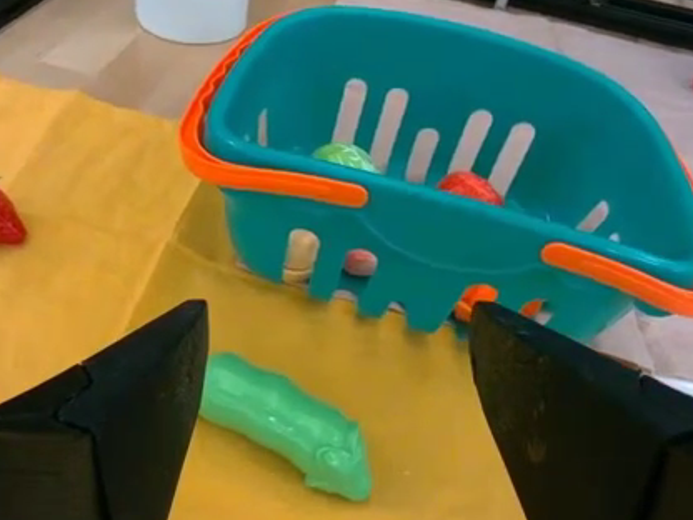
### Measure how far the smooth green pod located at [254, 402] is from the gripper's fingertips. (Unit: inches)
4.6 in

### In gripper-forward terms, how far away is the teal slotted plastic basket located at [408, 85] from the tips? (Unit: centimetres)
24.4 cm

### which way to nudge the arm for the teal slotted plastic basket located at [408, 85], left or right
right

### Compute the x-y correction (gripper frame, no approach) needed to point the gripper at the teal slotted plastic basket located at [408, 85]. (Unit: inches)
right by 2.6 in, then up by 1.1 in

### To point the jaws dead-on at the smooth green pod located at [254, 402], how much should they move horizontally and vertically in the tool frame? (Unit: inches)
left by 0.9 in, then down by 3.1 in

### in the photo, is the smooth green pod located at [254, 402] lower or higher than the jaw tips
lower

